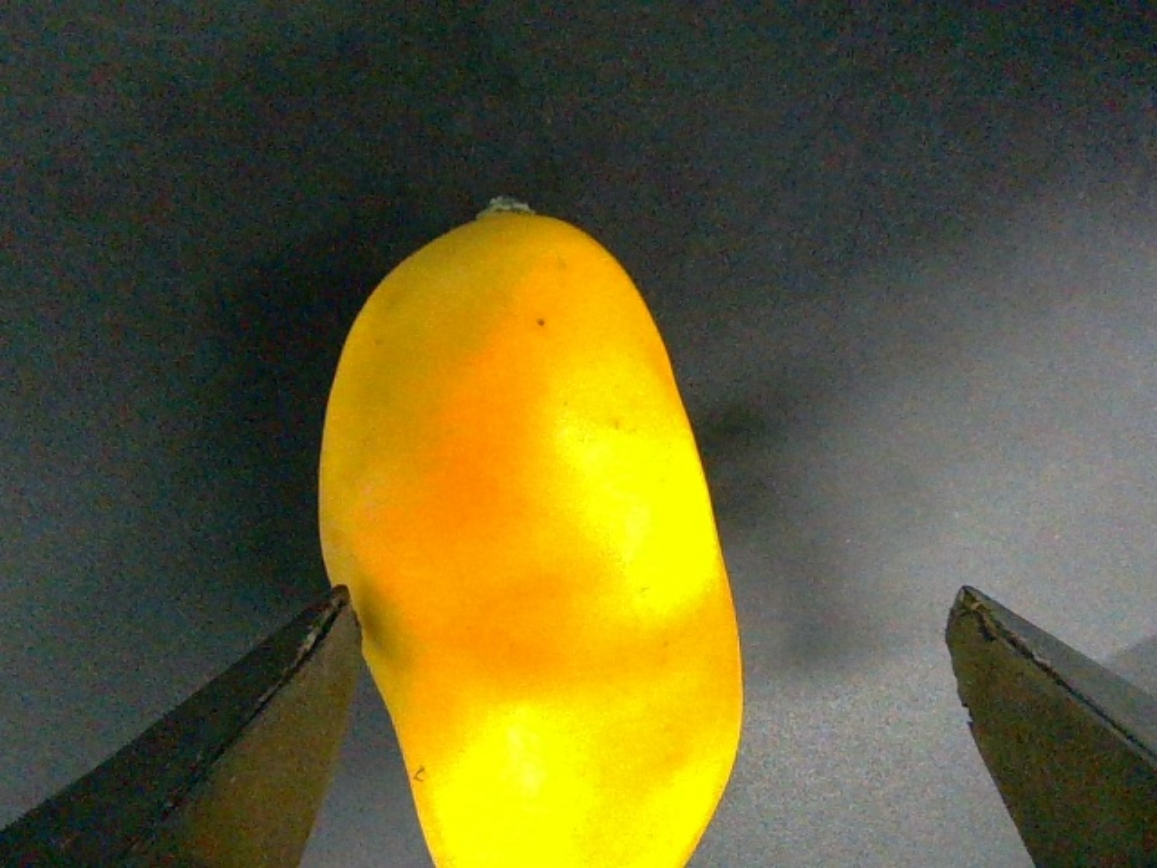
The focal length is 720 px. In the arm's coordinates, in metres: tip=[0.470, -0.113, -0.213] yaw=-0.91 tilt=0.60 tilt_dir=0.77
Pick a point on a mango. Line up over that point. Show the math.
Mango: at (534, 541)
Where the gripper would land: (635, 604)
Gap right in the picture: about -0.013 m
Gap up in the picture: about 0.009 m
Picture right, in the arm's axes = (cos(yaw), sin(yaw)) = (cos(-0.91), sin(-0.91)) = (0.614, -0.790)
Picture up, in the arm's axes = (-sin(yaw), cos(yaw)) = (0.790, 0.614)
Move = gap right * picture right + gap up * picture up = -0.013 * (0.614, -0.790) + 0.009 * (0.790, 0.614) = (-0.001, 0.016) m
Goal = tip + move = (0.470, -0.113) + (-0.001, 0.016) = (0.469, -0.097) m
Distance to move = sqrt((-0.001)^2 + 0.016^2) = 0.016 m
Lined up before the move (within 0.02 m)? 0.016 < 0.02, so yes
